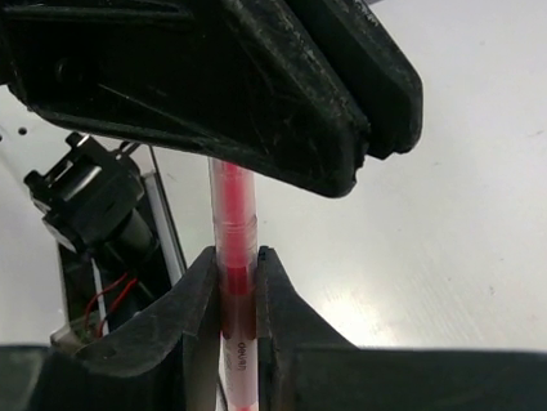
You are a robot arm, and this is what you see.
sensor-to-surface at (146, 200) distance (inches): 22.0
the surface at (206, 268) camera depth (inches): 4.8
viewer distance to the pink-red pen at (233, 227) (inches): 4.8
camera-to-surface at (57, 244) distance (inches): 22.0
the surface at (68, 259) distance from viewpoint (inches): 21.4
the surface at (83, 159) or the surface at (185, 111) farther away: surface at (83, 159)
